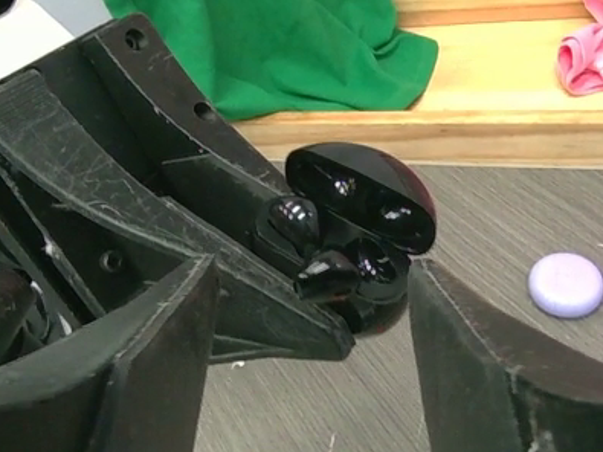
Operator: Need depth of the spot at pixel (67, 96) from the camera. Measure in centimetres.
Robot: 18.8cm
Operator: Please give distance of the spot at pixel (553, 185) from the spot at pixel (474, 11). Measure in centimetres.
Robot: 25.5cm
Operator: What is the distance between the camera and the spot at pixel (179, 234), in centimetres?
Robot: 16.8cm
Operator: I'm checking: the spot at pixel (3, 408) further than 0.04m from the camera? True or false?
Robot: True
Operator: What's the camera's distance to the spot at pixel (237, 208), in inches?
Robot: 7.7in
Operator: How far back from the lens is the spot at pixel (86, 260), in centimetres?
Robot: 18.5cm
